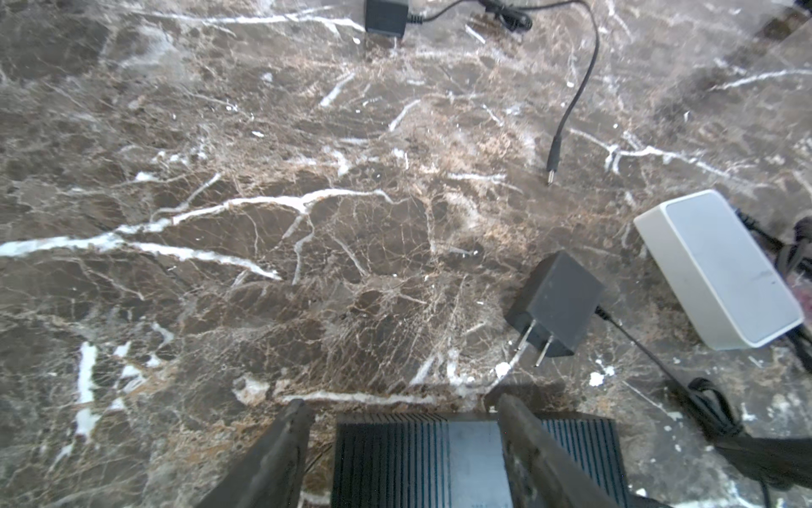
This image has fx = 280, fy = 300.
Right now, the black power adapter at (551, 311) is 4.3 in from the gripper tips.
